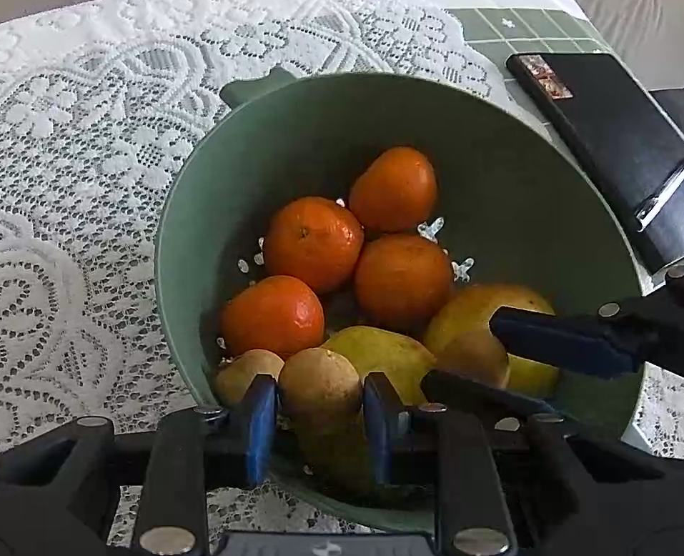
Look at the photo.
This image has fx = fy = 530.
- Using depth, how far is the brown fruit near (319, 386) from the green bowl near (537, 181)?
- Roughly 0.160m
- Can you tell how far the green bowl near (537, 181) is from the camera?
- Roughly 0.246m
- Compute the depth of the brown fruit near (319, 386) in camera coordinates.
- Roughly 0.150m
